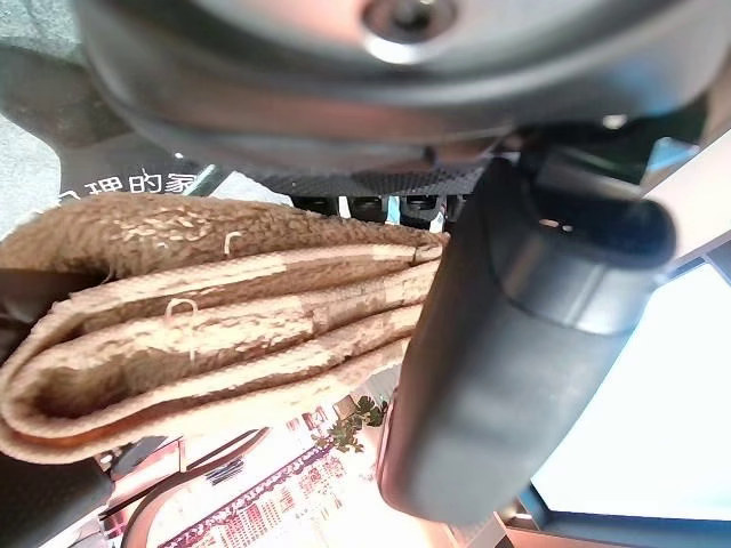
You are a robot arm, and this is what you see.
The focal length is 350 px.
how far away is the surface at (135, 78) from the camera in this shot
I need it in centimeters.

Approx. 5.2 centimeters.

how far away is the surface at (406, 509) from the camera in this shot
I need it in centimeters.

Approx. 10.2 centimeters.

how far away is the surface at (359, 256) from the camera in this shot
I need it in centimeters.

Approx. 10.1 centimeters.

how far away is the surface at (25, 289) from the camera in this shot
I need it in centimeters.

Approx. 9.4 centimeters.

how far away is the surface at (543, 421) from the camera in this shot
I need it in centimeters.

Approx. 7.3 centimeters.

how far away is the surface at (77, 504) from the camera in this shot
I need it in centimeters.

Approx. 15.0 centimeters.

